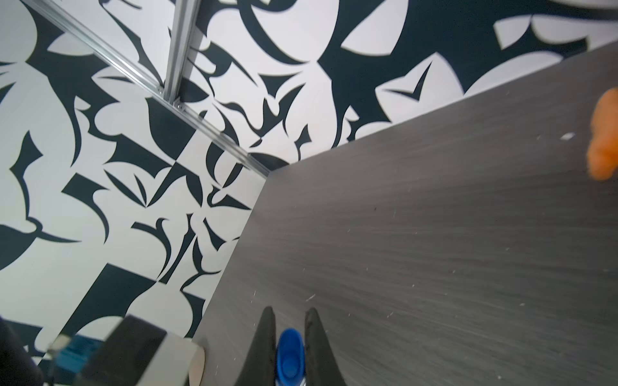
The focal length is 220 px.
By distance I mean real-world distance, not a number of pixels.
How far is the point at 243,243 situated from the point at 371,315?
21.24 inches

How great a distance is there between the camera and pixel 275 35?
0.431m

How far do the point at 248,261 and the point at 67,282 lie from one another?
0.445 metres

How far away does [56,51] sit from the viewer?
564mm

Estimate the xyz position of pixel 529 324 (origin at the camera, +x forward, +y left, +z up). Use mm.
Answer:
(174, -187, -98)

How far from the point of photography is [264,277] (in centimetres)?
51.7

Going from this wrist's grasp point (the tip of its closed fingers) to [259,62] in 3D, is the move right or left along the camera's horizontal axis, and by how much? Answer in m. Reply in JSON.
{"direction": "left", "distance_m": 0.088}

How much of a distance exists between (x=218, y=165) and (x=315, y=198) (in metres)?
0.438

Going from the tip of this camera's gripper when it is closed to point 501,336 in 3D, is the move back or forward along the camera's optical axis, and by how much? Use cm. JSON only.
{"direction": "forward", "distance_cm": 8.7}

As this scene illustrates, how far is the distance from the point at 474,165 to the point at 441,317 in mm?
177

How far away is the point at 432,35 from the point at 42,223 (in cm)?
90.2

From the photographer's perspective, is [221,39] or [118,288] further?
[118,288]

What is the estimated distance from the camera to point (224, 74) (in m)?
0.568

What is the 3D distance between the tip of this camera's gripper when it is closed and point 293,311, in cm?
32.6

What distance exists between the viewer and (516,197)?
0.222 metres

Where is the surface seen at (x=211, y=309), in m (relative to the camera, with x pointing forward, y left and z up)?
(0.656, 0.262, -0.325)

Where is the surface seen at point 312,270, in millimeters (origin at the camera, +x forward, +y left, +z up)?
(402, -26, -132)

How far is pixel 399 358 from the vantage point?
0.230 meters

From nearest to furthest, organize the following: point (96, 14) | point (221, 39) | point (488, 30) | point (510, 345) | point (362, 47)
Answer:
point (510, 345) → point (488, 30) → point (362, 47) → point (221, 39) → point (96, 14)

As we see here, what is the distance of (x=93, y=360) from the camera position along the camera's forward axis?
98mm

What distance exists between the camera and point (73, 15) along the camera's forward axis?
57.5cm

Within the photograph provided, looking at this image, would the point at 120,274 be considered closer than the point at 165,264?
Yes

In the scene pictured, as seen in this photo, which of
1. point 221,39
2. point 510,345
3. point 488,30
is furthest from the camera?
point 221,39

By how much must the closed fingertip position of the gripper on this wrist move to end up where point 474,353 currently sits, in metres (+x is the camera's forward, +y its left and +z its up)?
(0.094, -0.155, -0.080)

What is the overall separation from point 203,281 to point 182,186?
11.97 inches

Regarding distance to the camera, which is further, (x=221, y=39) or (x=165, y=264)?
(x=165, y=264)

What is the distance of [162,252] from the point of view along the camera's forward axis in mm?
665
